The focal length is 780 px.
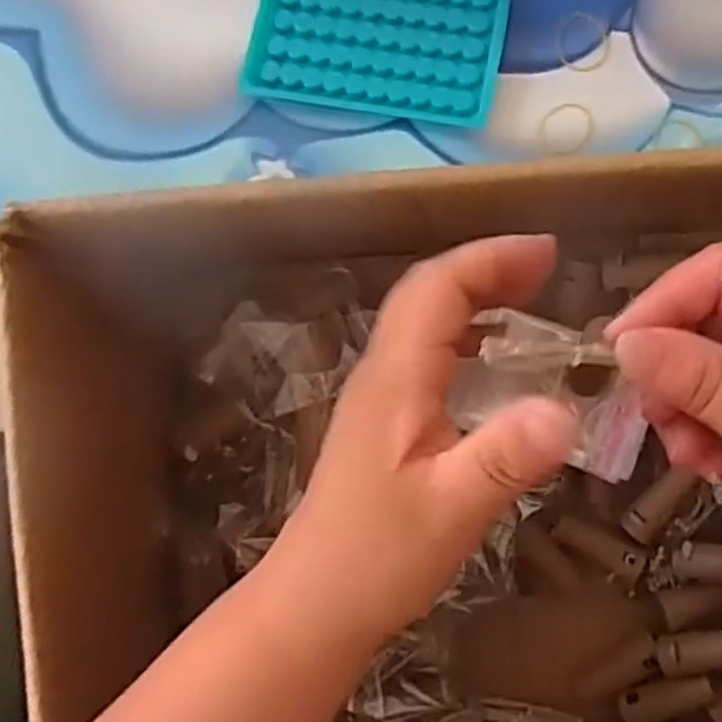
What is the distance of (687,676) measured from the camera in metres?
0.368

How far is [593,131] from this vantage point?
402 millimetres

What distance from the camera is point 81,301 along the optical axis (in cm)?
34.1

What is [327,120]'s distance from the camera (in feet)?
1.398

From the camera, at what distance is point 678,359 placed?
0.711 ft

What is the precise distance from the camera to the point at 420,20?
1.410 feet

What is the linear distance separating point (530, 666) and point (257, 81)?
344mm

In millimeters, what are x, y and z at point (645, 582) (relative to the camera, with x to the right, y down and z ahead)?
(154, 118, 391)

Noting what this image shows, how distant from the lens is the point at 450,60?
0.419 metres

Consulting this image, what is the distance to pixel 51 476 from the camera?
0.321 meters

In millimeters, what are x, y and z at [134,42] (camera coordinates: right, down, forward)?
(-119, -177, 463)

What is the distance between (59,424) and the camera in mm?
327

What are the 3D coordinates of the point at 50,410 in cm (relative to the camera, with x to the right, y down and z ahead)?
(-11.3, 1.9, 32.1)
